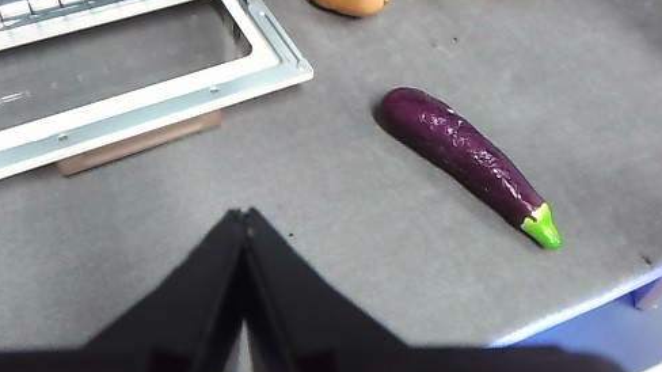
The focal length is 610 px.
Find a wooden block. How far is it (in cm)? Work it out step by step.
Pixel: (86, 160)
Edges: (60, 169), (220, 118)
Size in pixels = sqrt((220 - 60)^2 + (169 - 118)^2) = 168 px
Real size ≈ 13.7 cm
Depth = focal length * real size / size in pixels = 610 * 13.7 / 168 = 49.7 cm
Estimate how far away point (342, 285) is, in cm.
44.3
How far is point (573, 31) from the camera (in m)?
0.619
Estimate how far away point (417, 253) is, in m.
0.461
